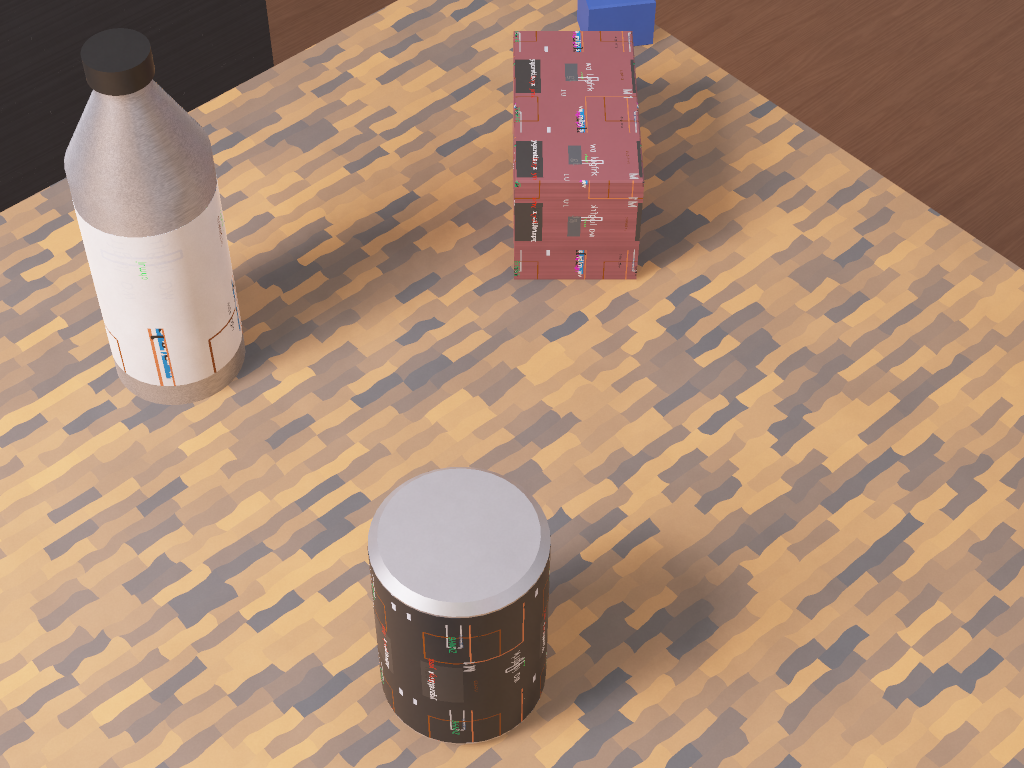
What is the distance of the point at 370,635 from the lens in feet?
2.631

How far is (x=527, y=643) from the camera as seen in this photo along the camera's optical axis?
72.2 cm

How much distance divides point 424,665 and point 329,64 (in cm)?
47.1

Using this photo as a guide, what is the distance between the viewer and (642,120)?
3.385 feet

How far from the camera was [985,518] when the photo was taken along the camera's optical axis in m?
0.846

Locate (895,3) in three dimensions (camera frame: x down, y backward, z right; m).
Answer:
(-0.459, -2.110, 0.462)

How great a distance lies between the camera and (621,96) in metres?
0.934

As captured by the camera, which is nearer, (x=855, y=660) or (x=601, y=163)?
(x=855, y=660)

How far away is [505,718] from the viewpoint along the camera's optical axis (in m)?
0.755

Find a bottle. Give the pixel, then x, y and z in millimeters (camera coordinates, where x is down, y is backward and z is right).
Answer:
(153, 228), at (-71, -795, -163)

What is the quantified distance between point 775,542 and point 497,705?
0.173 m

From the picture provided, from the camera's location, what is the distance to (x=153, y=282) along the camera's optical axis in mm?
821

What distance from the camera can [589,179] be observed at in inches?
35.14

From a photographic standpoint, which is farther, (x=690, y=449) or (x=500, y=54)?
(x=500, y=54)

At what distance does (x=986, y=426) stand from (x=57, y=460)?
1.526 ft

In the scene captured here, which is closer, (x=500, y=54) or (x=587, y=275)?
(x=587, y=275)

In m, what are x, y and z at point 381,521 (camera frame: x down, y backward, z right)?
(0.056, -0.708, -0.053)

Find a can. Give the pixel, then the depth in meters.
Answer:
(461,602), 0.683 meters

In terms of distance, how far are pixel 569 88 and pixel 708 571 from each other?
279 millimetres
